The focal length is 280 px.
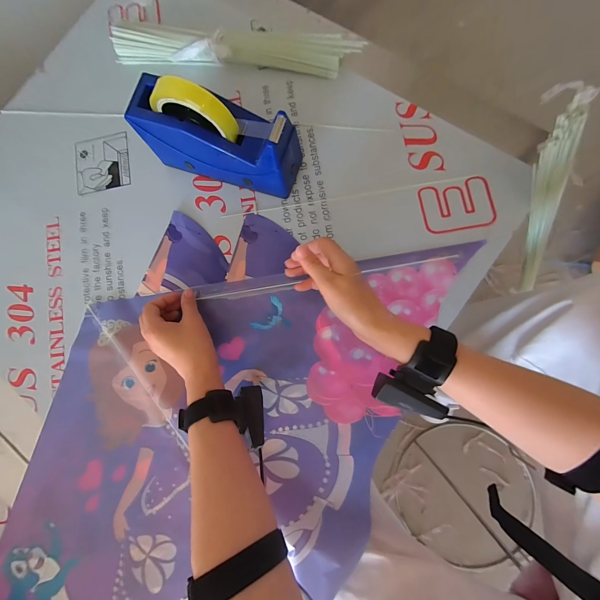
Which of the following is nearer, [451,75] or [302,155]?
[302,155]

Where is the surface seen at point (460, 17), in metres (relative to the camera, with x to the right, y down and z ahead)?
(0.536, -0.944, 0.933)

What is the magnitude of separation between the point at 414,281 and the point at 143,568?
51.0 centimetres

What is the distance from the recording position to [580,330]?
12.33 inches

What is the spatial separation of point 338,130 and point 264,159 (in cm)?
15.1

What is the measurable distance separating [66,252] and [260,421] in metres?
0.40

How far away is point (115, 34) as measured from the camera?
450 mm

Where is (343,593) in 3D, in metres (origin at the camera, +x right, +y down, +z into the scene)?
(0.053, 0.355, 0.339)

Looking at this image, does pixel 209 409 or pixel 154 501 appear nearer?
pixel 209 409

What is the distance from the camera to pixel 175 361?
328 millimetres

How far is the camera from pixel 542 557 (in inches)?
12.11

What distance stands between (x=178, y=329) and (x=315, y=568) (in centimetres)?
32.3

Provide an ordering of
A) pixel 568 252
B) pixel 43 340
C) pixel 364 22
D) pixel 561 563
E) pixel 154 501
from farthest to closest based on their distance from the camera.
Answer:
pixel 364 22, pixel 568 252, pixel 43 340, pixel 154 501, pixel 561 563

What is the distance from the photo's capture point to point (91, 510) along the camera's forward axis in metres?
0.38

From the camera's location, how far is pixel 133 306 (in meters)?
0.41

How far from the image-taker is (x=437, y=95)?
0.98 m

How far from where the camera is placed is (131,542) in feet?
1.20

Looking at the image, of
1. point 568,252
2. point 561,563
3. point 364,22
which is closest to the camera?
point 561,563

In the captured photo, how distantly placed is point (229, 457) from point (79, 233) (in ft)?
1.35

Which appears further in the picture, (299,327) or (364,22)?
(364,22)

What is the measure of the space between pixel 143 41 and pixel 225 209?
1.037 ft

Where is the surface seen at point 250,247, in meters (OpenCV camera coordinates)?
(-0.071, -0.076, 0.403)

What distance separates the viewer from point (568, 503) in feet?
1.04
